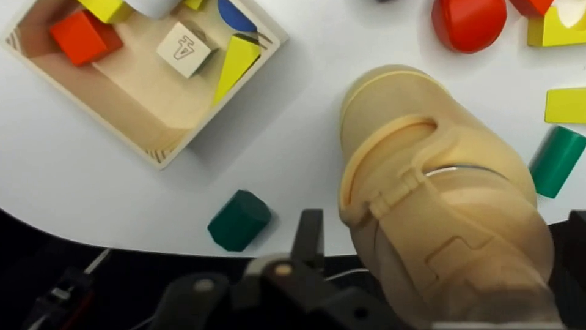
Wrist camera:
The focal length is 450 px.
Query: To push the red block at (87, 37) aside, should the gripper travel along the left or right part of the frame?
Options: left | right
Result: left
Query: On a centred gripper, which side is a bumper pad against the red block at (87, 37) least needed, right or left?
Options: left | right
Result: right
